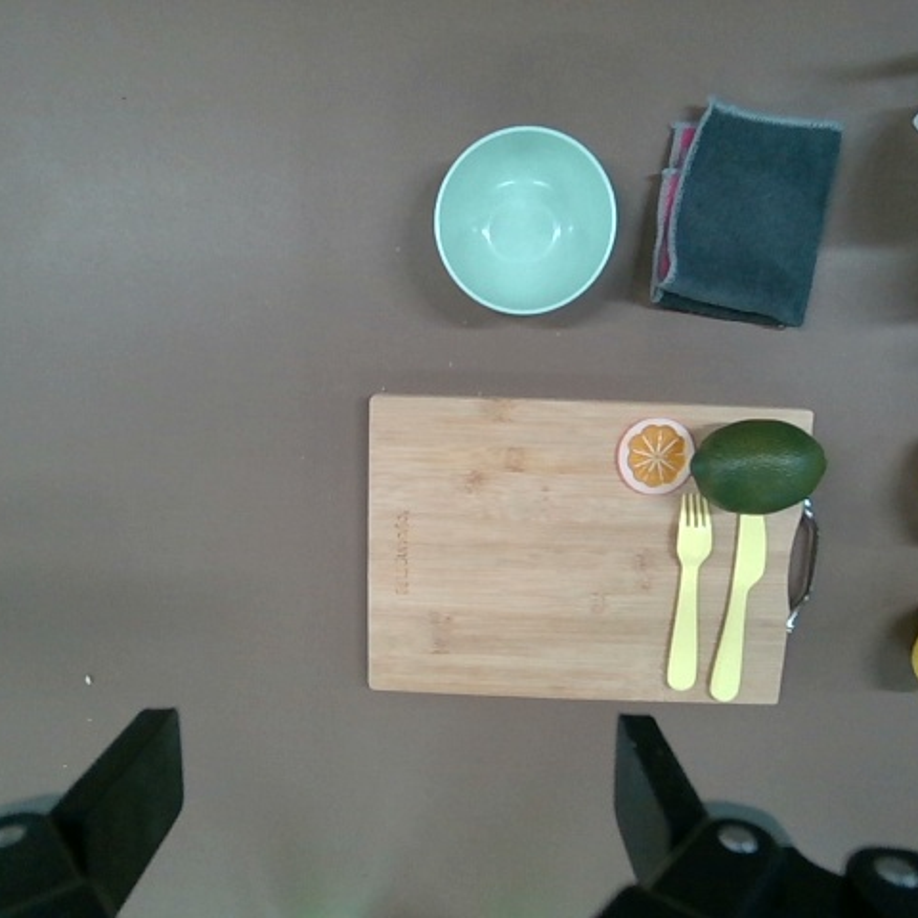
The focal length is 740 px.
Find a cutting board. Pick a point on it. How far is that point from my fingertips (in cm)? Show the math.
Where the fingertips would meet: pixel (405, 731), depth ~ 16.4 cm
Cutting board: pixel (523, 572), depth ~ 57.1 cm
Forward = object depth - fingertip depth = 57.1 - 16.4 = 40.7 cm
Right of the fingertips ~ 6.4 cm
Down from the fingertips ~ 2.5 cm
Straight-line distance = sqrt(forward**2 + right**2 + down**2) = sqrt(40.7**2 + 6.4**2 + 2.5**2) = 41.3 cm
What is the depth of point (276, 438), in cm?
57.3
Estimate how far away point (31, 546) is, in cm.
59.7
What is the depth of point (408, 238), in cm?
54.2
